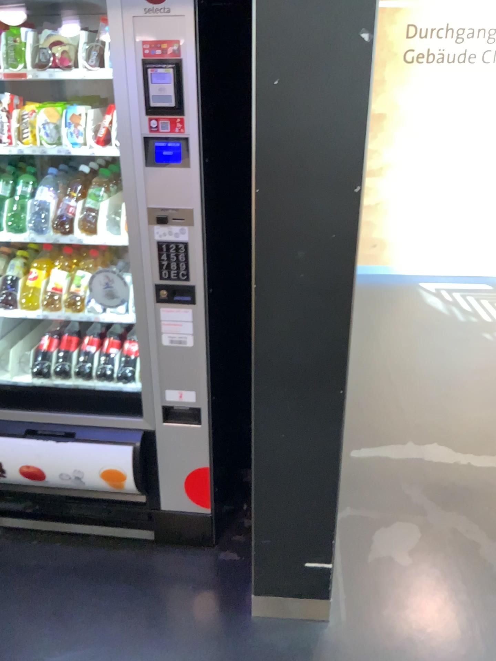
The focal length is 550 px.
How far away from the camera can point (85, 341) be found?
2027mm

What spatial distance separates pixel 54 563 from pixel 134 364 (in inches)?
29.8

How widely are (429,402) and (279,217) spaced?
2002mm

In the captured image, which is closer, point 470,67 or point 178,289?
point 178,289

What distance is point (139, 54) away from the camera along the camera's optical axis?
140cm

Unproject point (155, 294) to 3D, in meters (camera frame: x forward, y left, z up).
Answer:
(1.65, 0.27, 0.09)

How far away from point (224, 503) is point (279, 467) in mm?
706

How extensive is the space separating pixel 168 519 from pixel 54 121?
4.59 feet

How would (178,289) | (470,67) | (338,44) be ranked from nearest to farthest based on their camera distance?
(338,44) < (178,289) < (470,67)

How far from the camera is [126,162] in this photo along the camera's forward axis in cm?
149

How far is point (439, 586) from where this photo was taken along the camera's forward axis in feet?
6.13

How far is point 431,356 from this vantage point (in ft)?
11.2

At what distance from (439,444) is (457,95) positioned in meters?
2.97

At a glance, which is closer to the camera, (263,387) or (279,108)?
(279,108)

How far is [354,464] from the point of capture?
8.06 ft

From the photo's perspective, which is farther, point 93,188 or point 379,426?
point 379,426

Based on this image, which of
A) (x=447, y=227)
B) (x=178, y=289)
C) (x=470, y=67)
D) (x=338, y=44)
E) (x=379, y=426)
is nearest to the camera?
(x=338, y=44)

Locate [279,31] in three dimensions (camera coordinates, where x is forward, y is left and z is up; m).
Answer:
(1.10, -0.06, 0.58)

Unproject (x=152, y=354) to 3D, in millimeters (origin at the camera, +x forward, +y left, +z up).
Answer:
(1716, 292, -94)

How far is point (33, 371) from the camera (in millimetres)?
2119

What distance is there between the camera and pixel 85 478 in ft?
6.26

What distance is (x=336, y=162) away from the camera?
47.2 inches

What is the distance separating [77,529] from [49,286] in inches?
35.6
